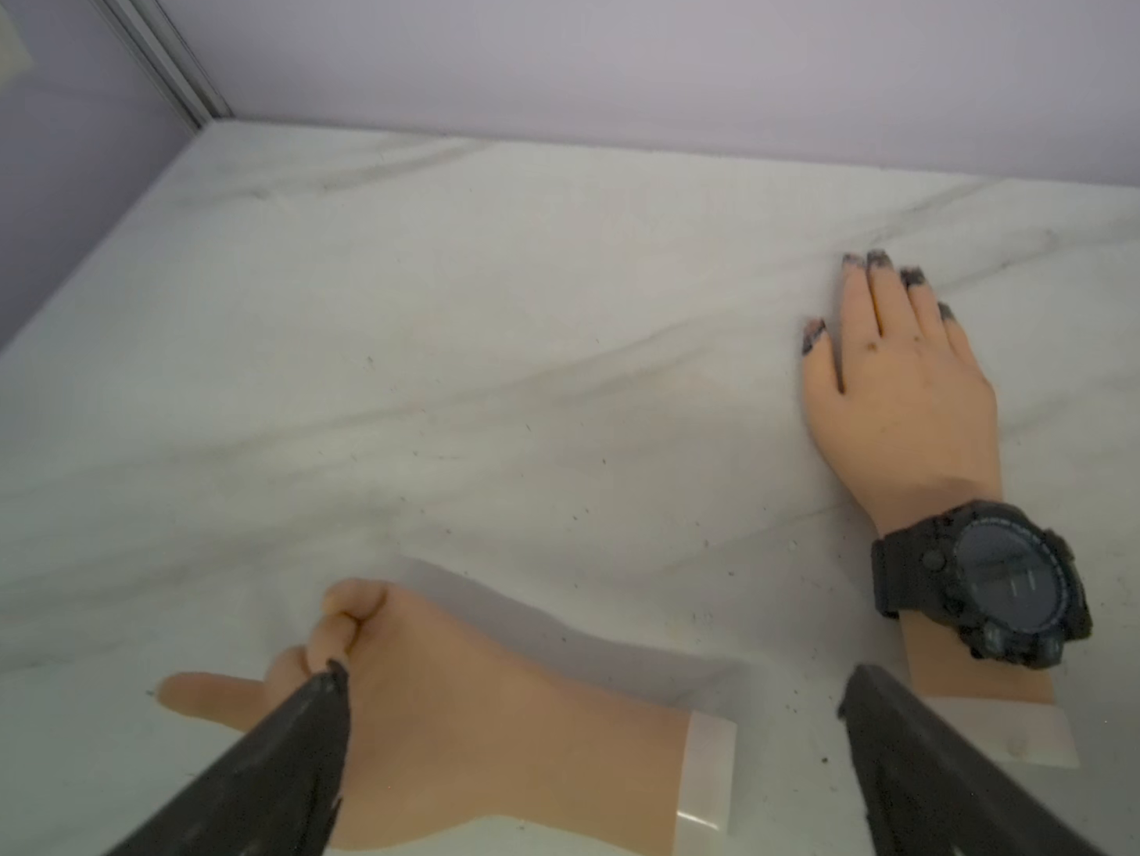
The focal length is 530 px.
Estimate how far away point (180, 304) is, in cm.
39.7
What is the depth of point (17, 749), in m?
0.255
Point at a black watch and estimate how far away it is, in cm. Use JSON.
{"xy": [978, 569], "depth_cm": 19.2}
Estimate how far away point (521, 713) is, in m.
0.207
